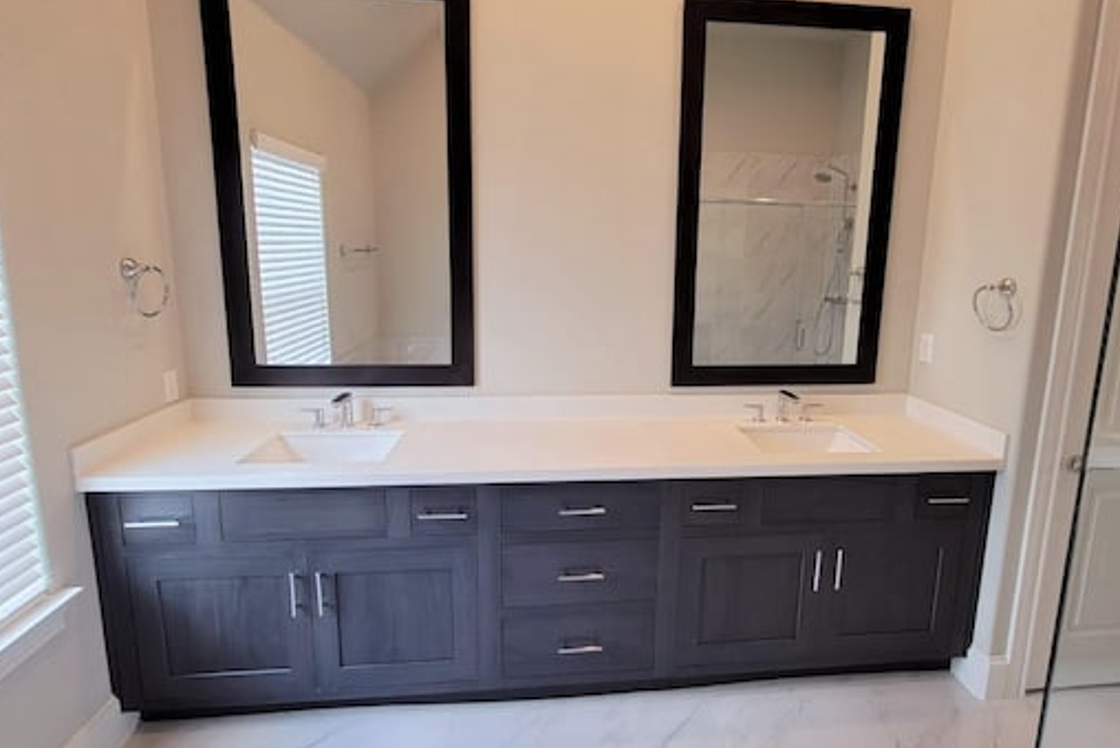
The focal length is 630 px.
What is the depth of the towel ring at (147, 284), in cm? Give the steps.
Opposite edges: (130, 257), (154, 319)
Actual span ≈ 21.8 cm
Apparent span = √((154 - 130)² + (319 - 257)²) = 66 px
Depth = focal length · actual span / apparent span = 630 · 21.8 / 66 = 208.1 cm
